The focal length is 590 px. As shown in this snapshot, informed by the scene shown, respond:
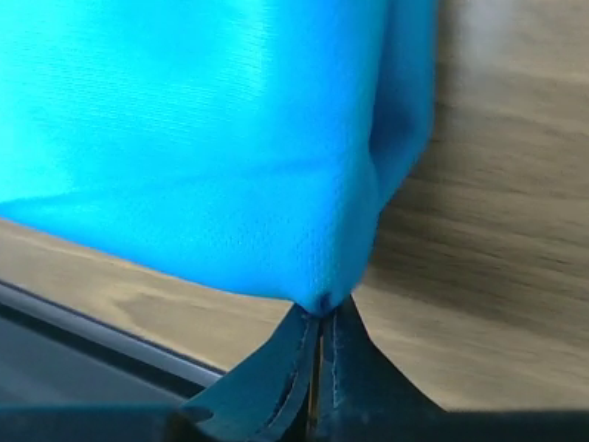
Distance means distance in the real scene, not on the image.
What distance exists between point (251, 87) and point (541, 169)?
0.195ft

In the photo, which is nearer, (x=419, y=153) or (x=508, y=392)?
(x=419, y=153)

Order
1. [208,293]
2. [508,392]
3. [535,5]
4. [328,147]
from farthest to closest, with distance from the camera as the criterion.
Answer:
1. [208,293]
2. [508,392]
3. [328,147]
4. [535,5]

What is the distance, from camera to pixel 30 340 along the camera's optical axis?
30.0 centimetres

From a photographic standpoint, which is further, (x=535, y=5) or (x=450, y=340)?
(x=450, y=340)

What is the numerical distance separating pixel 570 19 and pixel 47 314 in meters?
0.253

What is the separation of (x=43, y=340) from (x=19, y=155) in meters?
0.152

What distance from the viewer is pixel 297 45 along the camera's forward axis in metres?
0.109

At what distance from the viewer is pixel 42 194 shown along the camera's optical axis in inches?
6.64

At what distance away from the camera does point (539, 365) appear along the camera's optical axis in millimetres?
136

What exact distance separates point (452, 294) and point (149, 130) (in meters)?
0.082

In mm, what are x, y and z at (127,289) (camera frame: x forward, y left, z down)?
(223, 62, 25)

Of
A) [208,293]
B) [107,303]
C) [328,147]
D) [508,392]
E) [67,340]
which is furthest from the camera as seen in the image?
[67,340]

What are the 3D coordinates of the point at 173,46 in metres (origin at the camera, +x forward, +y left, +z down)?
(0.130, 0.026, -0.038)

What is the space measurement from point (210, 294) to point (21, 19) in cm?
9.6

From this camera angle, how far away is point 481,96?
0.352ft

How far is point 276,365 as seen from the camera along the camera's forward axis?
0.093 meters

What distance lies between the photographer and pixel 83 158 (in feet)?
0.514

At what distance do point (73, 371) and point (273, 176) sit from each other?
0.706 ft

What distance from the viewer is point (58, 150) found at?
160 millimetres

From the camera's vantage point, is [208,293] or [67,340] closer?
[208,293]

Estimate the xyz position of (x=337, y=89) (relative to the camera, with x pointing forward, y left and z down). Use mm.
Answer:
(109, -8, -24)

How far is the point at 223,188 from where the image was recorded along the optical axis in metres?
0.133
